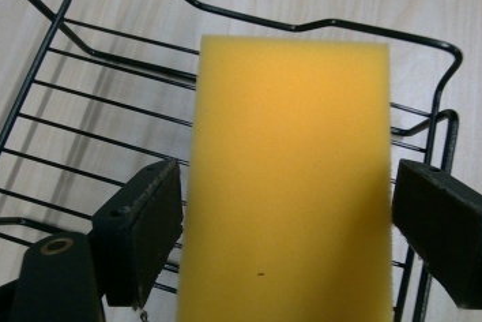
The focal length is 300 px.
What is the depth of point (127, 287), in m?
0.067
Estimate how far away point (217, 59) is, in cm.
10.6
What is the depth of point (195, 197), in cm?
9.2
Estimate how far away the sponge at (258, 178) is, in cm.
9.6
